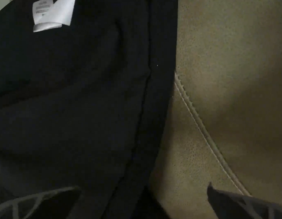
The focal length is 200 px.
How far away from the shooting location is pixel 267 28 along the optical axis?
10.2 centimetres

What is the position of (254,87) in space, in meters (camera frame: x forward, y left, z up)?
(0.115, -0.067, 0.014)

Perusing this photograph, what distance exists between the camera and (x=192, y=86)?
0.15 metres

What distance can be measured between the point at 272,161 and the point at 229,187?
0.04m

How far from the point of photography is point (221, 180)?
14.6 cm

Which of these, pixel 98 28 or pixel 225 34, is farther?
pixel 98 28

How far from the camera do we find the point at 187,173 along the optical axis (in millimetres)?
168

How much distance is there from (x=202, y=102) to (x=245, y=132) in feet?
0.12

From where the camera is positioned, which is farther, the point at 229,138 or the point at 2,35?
the point at 2,35

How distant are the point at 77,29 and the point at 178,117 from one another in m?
0.12

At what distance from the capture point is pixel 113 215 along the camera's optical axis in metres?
0.17

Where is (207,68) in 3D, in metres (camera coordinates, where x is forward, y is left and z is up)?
(0.140, -0.045, 0.029)

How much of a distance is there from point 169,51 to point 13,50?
151 millimetres

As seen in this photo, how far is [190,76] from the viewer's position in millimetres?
153

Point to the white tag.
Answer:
(51, 11)

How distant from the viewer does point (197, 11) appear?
0.14 meters

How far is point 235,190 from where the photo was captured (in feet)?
0.46

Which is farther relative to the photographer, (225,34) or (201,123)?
(201,123)
